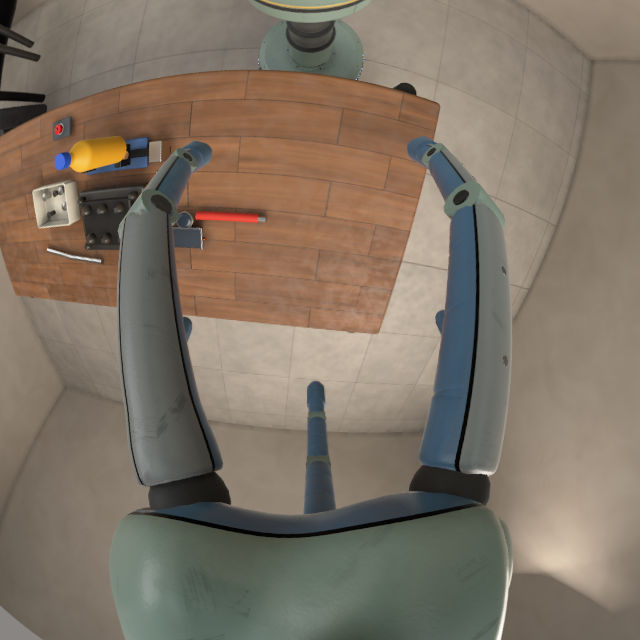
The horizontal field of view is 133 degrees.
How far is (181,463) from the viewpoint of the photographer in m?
0.03

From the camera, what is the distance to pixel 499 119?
1.04 metres

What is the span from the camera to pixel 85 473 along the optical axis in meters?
1.66

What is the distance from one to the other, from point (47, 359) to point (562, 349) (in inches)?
189.07

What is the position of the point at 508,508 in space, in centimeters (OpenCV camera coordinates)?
(149.6, 149.6, 145.8)

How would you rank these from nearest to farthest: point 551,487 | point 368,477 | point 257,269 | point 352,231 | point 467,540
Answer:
point 467,540 < point 352,231 < point 257,269 < point 551,487 < point 368,477

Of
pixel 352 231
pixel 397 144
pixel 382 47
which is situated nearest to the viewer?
pixel 397 144

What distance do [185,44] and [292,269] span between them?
4.709 feet

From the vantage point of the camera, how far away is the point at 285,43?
2.295 ft

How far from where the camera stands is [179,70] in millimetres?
876

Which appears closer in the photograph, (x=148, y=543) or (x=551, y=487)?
(x=148, y=543)

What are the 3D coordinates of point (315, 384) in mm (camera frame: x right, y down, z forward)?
(-4, 53, 223)

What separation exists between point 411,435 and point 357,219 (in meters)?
2.75

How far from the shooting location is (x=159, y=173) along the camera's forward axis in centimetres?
7.2

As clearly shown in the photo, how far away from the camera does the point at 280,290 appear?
2.493ft

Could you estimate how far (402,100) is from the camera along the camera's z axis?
46.7 cm

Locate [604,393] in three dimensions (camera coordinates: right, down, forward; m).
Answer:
(1.659, 0.429, 0.946)

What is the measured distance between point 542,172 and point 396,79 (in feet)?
3.66

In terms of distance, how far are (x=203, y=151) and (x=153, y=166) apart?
24.90 inches

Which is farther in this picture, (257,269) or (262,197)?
(257,269)

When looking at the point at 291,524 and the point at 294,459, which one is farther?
the point at 294,459

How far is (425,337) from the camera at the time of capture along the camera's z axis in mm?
1967

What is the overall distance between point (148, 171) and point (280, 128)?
13.85 inches
